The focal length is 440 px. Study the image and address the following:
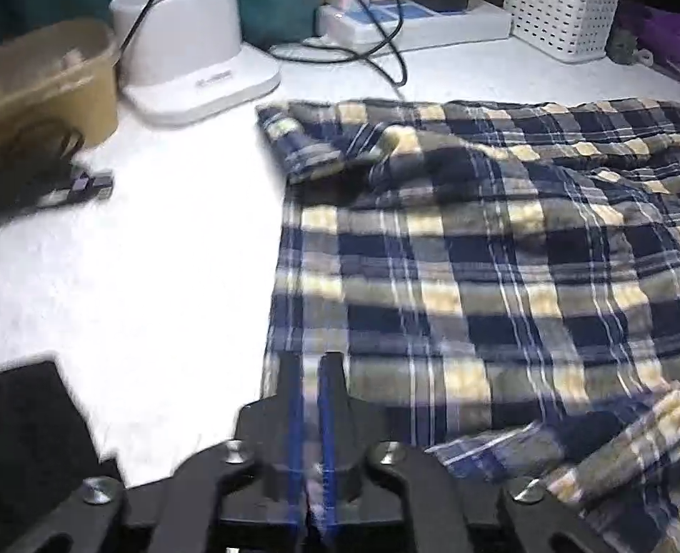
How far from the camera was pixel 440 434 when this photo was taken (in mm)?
125

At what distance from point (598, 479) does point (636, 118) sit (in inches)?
10.08

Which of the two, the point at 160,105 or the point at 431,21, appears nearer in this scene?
the point at 160,105

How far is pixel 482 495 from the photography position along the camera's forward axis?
7.3 cm

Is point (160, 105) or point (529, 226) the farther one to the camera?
point (160, 105)

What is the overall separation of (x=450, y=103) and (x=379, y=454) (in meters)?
0.228

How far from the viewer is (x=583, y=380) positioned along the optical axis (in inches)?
5.33

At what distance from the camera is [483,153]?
188 millimetres

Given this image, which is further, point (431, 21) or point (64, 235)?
point (431, 21)

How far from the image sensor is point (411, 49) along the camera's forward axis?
310 millimetres

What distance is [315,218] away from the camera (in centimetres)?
17.8

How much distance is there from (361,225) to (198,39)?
18.4cm

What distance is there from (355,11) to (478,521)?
14.01 inches

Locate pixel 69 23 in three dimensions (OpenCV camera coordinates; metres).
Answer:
(-0.165, -0.156, 0.196)

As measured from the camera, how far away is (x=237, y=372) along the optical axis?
0.137 m

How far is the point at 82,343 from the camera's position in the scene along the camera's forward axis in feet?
0.440

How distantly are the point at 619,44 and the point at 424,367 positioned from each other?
1.485ft

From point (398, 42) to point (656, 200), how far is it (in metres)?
0.228

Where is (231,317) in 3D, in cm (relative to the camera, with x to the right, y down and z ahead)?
(-3.8, 1.5, 14.9)

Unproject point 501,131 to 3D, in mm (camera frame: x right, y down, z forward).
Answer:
(94, -82, 229)

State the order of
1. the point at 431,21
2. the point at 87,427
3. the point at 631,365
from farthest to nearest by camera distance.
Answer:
the point at 431,21 → the point at 631,365 → the point at 87,427

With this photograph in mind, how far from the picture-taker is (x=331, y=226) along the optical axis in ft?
0.578

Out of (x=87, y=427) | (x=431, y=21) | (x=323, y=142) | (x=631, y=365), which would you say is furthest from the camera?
(x=431, y=21)
